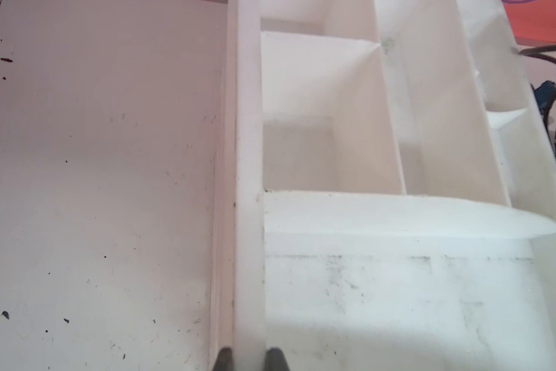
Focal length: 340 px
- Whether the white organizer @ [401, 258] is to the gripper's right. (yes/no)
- Yes.
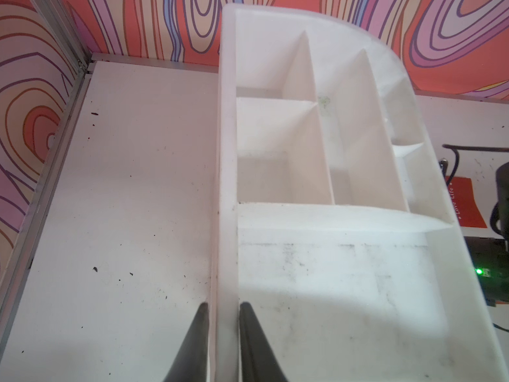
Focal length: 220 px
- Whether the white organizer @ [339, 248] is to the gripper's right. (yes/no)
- Yes.
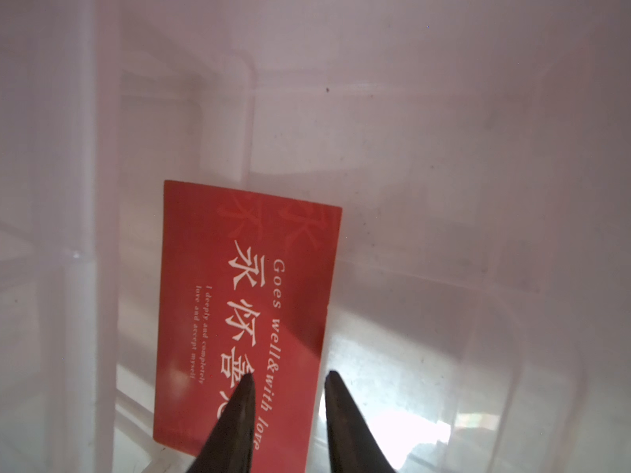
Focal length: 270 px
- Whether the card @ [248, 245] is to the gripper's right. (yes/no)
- No.
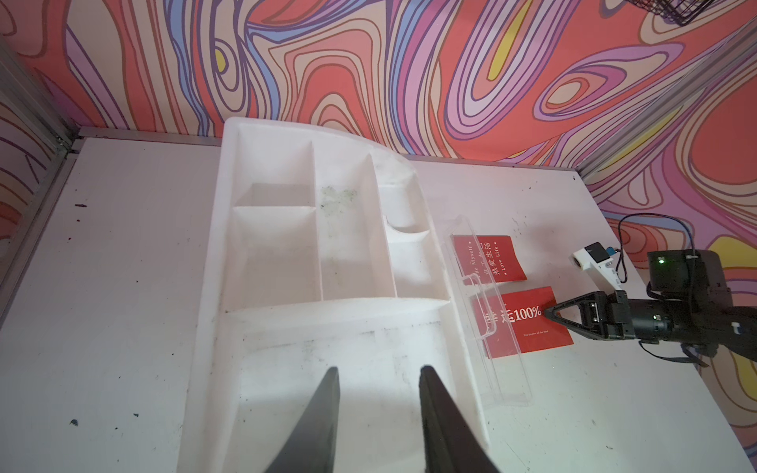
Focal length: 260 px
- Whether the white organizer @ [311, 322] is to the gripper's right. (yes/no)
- No.
